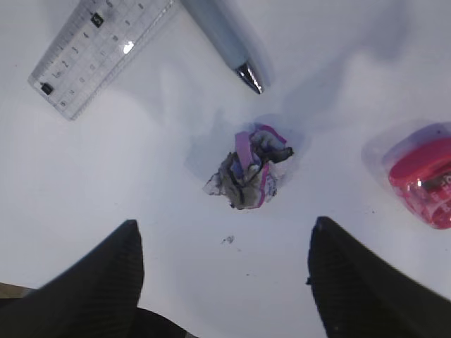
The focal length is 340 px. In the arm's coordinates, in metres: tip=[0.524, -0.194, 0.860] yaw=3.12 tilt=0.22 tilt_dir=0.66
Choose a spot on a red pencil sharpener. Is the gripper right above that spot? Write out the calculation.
Red pencil sharpener: pixel (420, 177)
Where the gripper would land: (239, 155)
Error right in the picture ≈ 0.081 m
Error up in the picture ≈ -0.004 m
Picture right, in the arm's axes = (cos(yaw), sin(yaw)) = (cos(3.12), sin(3.12)) = (-1.000, 0.022)
Picture up, in the arm's axes = (-sin(yaw), cos(yaw)) = (-0.022, -1.000)
Move = error right × picture right + error up × picture up = 0.081 × (-1.000, 0.022) + (-0.004) × (-0.022, -1.000) = (-0.081, 0.006) m
Target = tip + move = (0.524, -0.194) + (-0.081, 0.006) = (0.443, -0.188) m
Distance to move = √((-0.081)² + 0.006²) = 0.081 m
Lined up (within 0.02 m)? 0.081 ≥ 0.02, so no
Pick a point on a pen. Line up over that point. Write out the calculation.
Pen: pixel (206, 13)
Where the gripper would land: (239, 155)
Error right in the picture ≈ -0.017 m
Error up in the picture ≈ 0.059 m
Picture right, in the arm's axes = (cos(yaw), sin(yaw)) = (cos(3.12), sin(3.12)) = (-1.000, 0.022)
Picture up, in the arm's axes = (-sin(yaw), cos(yaw)) = (-0.022, -1.000)
Move = error right × picture right + error up × picture up = -0.017 × (-1.000, 0.022) + 0.059 × (-0.022, -1.000) = (0.016, -0.059) m
Target = tip + move = (0.524, -0.194) + (0.016, -0.059) = (0.540, -0.253) m
Distance to move = √(0.016² + (-0.059)²) = 0.061 m
Lined up before moving (within 0.02 m)? 0.061 ≥ 0.02, so no
